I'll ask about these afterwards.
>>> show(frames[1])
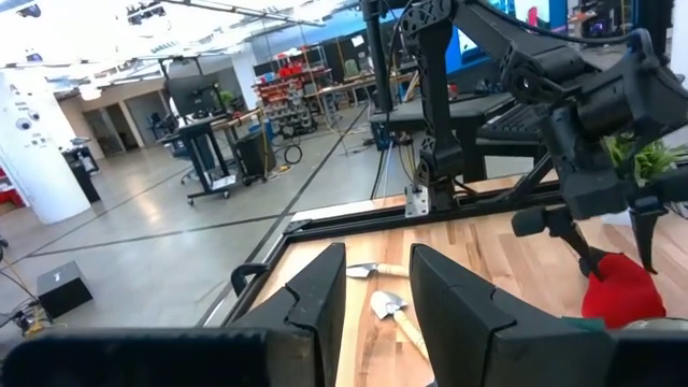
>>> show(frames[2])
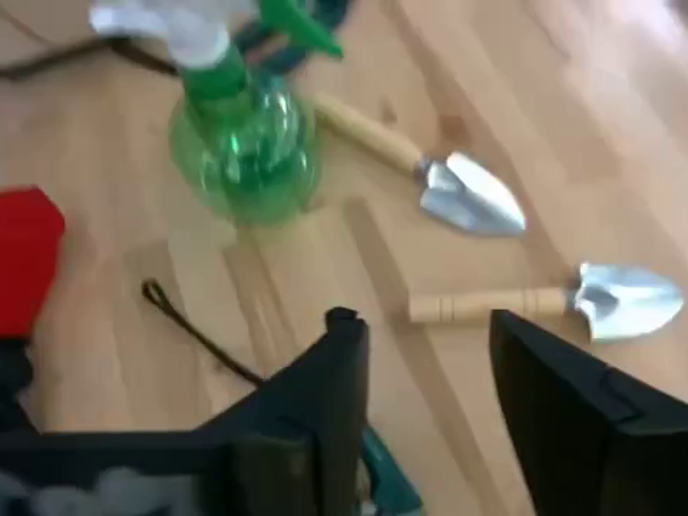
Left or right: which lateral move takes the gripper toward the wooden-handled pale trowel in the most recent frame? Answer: right
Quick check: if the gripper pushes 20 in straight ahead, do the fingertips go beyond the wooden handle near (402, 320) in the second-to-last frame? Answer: Yes.
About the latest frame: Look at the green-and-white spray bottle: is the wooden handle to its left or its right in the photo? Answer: right
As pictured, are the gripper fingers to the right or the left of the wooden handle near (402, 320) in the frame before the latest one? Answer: left
